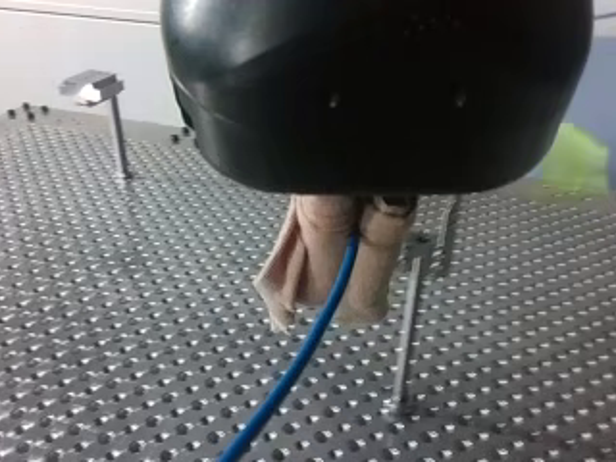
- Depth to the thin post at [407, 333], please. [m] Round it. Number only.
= 0.34
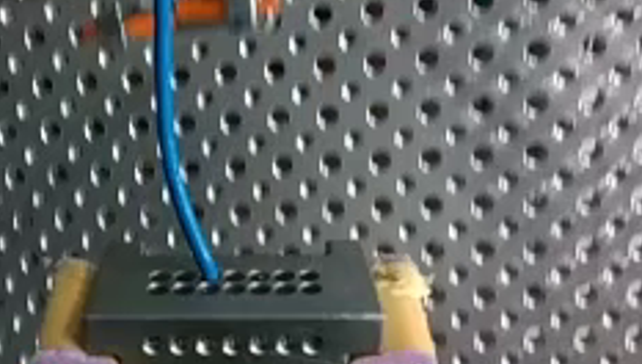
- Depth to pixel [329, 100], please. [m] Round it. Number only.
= 0.32
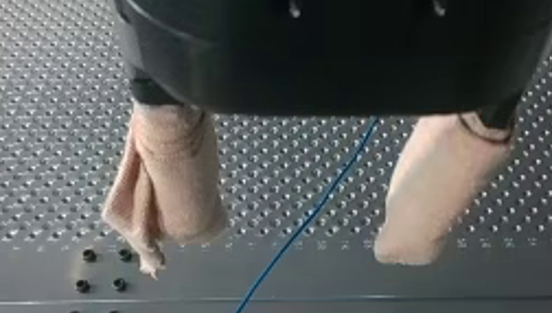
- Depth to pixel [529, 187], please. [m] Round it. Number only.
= 0.62
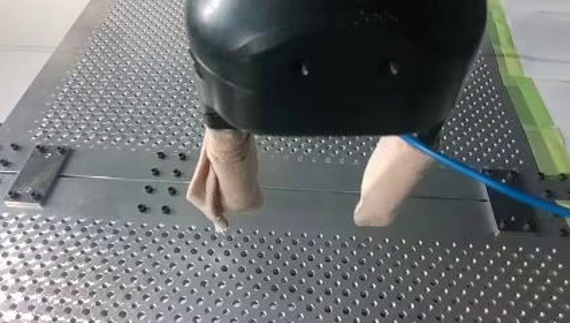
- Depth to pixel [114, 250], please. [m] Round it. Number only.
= 0.49
